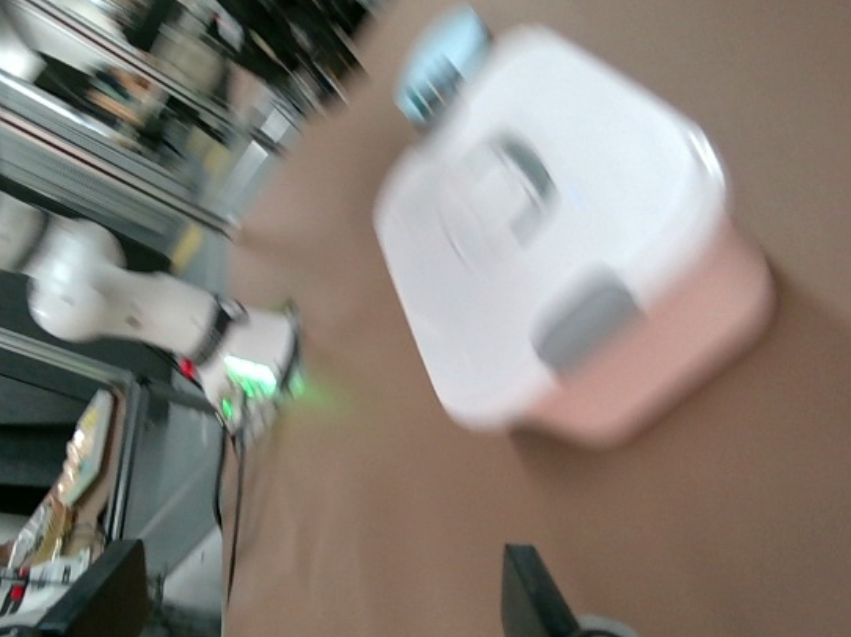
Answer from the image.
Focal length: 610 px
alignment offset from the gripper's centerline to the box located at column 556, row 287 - Right: 132 millimeters, up: 64 millimeters.
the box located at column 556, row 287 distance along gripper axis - 233 millimeters.
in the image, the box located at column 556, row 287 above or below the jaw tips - Above.
